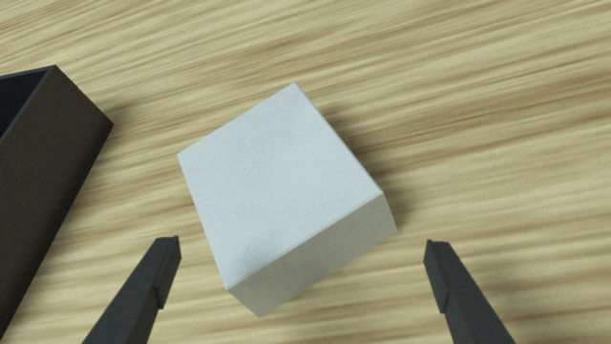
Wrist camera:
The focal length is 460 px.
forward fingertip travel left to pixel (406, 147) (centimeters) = 7
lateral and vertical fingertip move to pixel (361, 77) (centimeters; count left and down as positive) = -3, -1
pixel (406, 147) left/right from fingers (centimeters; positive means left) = -4
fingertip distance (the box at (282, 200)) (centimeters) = 4
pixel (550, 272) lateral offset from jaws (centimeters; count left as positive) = -8
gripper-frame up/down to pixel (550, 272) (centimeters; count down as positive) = +2
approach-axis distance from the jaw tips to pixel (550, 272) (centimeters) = 1
